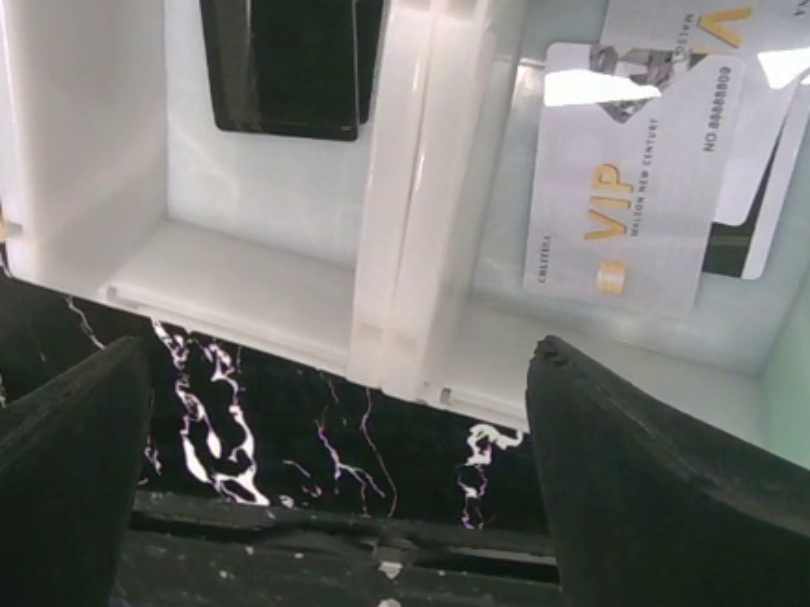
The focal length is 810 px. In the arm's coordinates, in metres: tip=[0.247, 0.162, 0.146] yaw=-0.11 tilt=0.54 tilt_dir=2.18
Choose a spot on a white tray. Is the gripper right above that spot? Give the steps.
White tray: at (403, 127)
Going straight down, the gripper lands at: (416, 233)
Gap right in the image ≈ -0.004 m
Gap up in the image ≈ 0.026 m
Image right, in the arm's axes = (cos(yaw), sin(yaw)) = (cos(-0.11), sin(-0.11)) = (0.994, -0.110)
Image up, in the arm's axes = (-sin(yaw), cos(yaw)) = (0.110, 0.994)
Move = gap right × image right + gap up × image up = -0.004 × (0.994, -0.110) + 0.026 × (0.110, 0.994) = (-0.001, 0.026) m
Target = tip + move = (0.247, 0.162) + (-0.001, 0.026) = (0.246, 0.188) m
Length of the move = √((-0.001)² + 0.026²) = 0.026 m
Lined up (within 0.02 m)? 0.026 ≥ 0.02, so no
